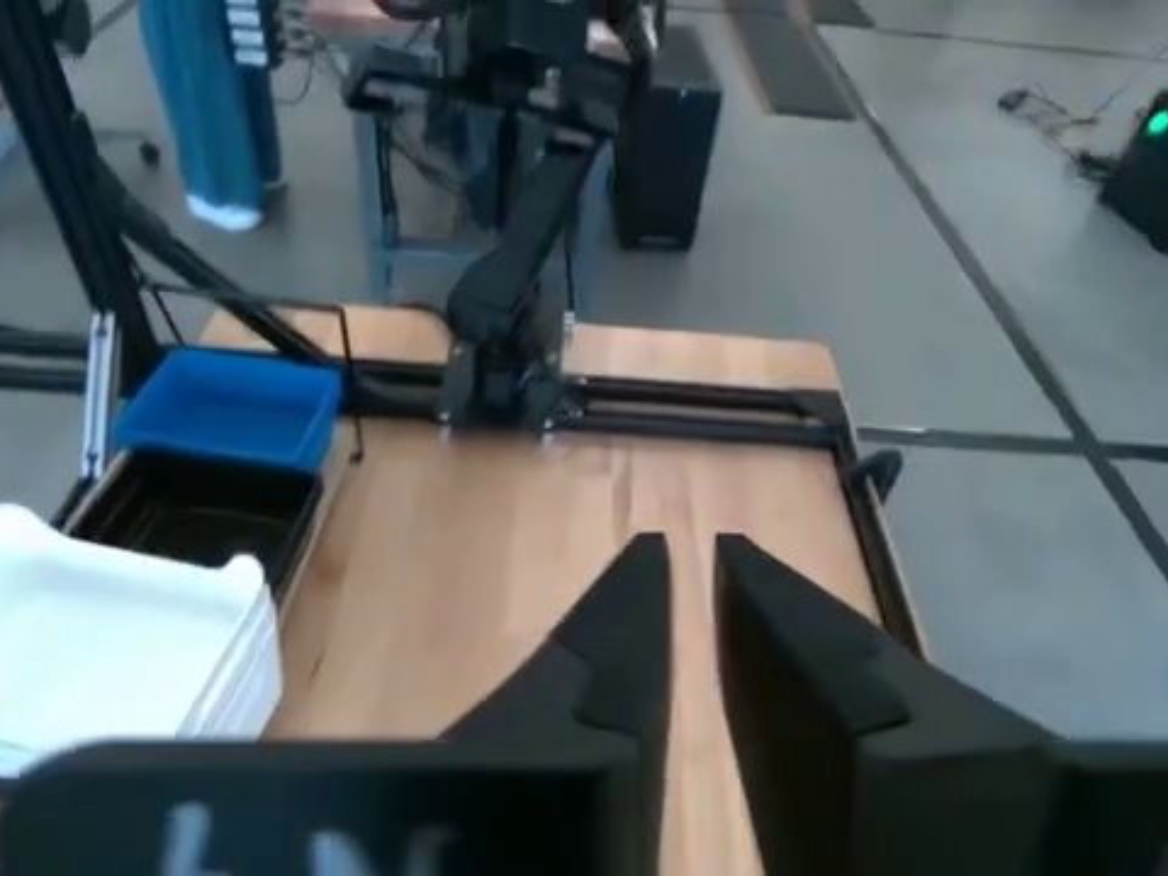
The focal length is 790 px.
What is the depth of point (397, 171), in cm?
231.3
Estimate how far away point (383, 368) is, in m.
0.860
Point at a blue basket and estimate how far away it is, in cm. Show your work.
Position in the image: (227, 405)
Endpoints: (136, 395), (334, 419)
Apparent size = sqrt((334 - 136)^2 + (419 - 395)^2) = 199 px
True size ≈ 16.7 cm
Depth = focal length * true size / apparent size = 790 * 16.7 / 199 = 66.3 cm
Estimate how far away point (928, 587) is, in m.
1.807
